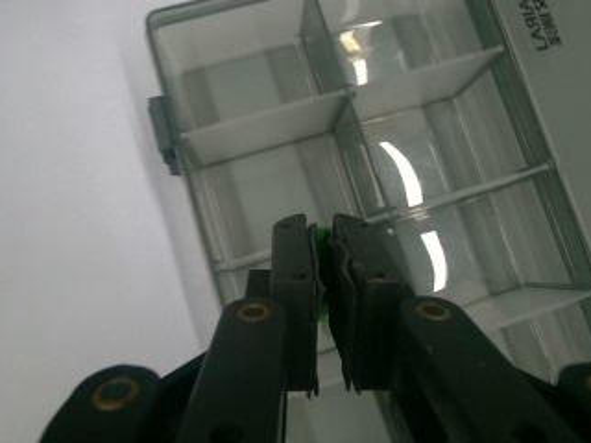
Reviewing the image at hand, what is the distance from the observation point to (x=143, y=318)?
173 mm

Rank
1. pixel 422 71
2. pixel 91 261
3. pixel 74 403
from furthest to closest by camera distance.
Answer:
pixel 91 261 → pixel 422 71 → pixel 74 403

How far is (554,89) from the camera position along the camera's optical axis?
18.4 centimetres

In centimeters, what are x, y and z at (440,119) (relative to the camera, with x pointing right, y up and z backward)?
(6.9, 4.9, -19.1)

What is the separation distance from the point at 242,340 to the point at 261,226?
0.121 m

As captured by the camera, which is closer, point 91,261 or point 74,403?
point 74,403

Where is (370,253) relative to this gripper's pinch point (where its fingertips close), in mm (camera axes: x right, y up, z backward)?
(9, 0, 33)

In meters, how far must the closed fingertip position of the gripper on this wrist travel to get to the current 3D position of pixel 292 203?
0.072

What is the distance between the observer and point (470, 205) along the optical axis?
0.620 feet

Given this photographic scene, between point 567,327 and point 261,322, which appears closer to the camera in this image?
point 261,322

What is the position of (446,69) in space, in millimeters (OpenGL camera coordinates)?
(58, 59, -156)

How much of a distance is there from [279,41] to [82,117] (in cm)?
9.8

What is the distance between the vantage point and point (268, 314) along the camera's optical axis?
0.216 ft

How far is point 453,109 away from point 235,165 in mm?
106

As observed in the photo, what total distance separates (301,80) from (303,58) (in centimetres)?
1.1

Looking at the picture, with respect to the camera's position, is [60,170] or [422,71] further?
[60,170]

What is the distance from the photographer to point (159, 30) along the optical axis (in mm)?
152

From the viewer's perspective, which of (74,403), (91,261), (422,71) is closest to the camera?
(74,403)

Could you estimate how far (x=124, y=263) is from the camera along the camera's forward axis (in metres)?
0.175

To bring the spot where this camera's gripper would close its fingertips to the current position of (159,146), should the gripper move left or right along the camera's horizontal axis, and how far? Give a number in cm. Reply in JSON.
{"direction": "left", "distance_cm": 5.8}

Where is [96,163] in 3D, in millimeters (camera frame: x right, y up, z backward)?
(-90, 26, -179)

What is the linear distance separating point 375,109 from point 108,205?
0.126 m

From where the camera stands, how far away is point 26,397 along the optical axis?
0.166m

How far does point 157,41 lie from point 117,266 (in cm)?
9.5

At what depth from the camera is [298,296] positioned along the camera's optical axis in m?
0.071

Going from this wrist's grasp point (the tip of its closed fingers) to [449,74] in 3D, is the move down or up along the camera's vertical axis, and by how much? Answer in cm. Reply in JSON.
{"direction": "up", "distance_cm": 6.6}

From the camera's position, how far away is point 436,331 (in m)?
0.062
